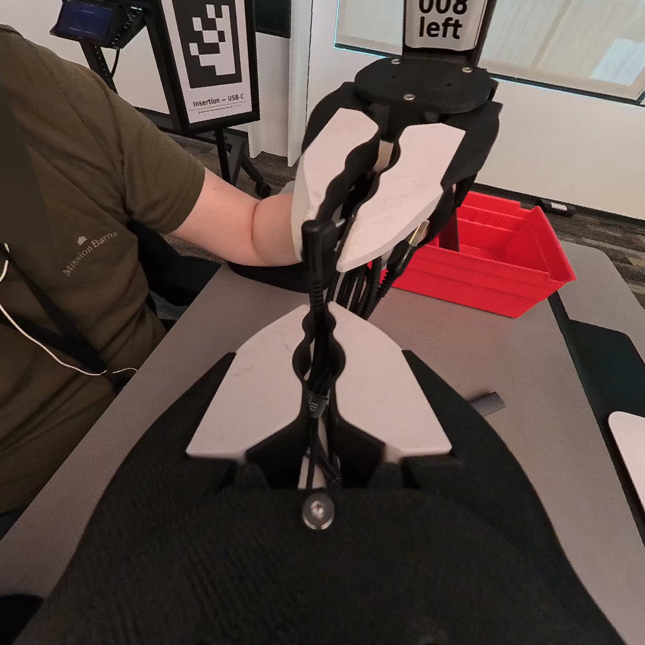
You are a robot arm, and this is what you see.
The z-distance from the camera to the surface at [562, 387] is 38.0 centimeters.
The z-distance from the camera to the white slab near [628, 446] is 33.0 centimeters.
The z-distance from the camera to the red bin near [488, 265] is 37.9 centimeters.
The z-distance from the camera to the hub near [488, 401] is 34.4 centimeters.
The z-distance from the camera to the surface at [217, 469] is 6.1 centimeters.
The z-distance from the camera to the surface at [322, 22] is 200.7 centimeters.
